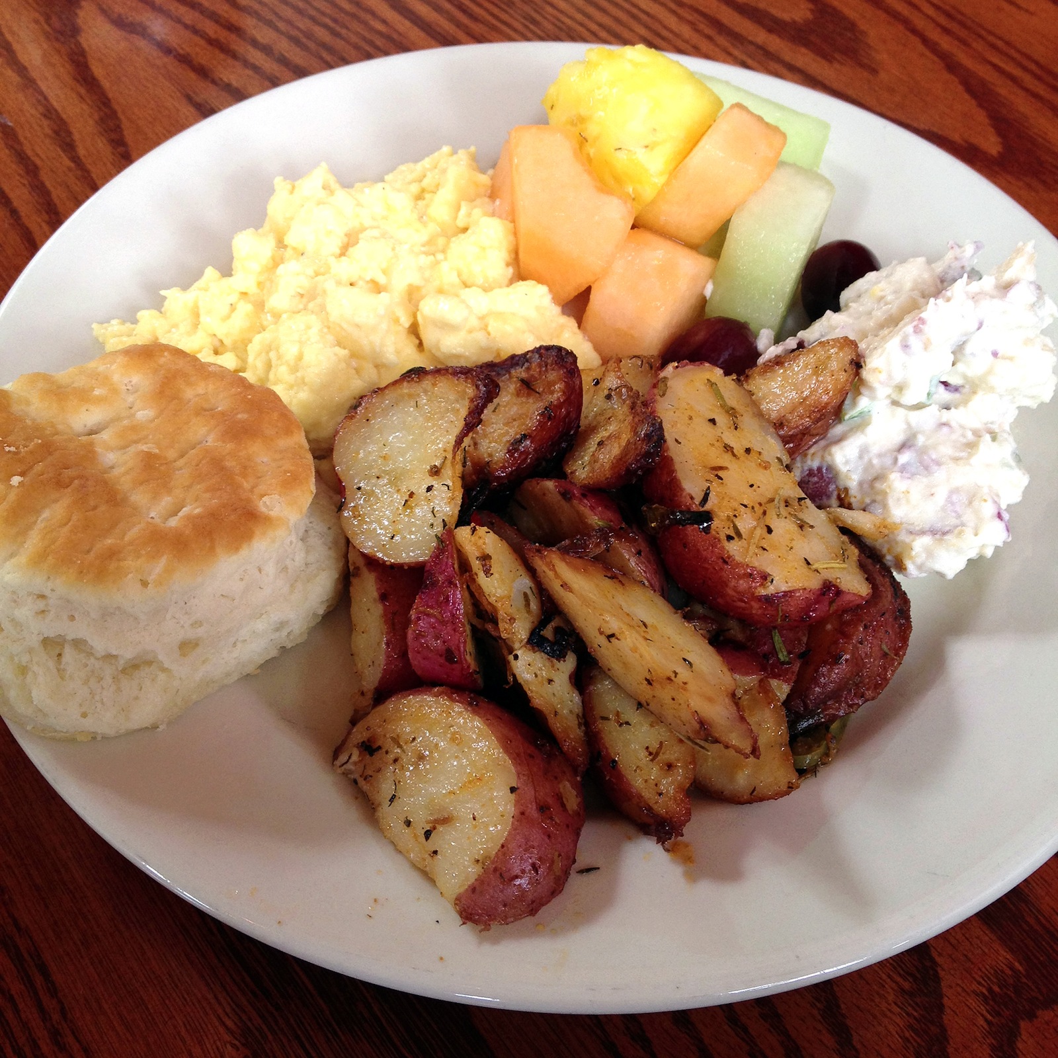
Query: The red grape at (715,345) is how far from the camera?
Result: 0.311 metres
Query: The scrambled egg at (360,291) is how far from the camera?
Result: 0.302 metres
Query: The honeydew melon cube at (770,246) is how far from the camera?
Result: 0.320 metres
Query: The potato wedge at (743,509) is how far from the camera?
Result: 0.264 metres
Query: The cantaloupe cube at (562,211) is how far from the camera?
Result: 0.316 metres
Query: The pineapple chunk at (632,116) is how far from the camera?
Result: 0.316 metres
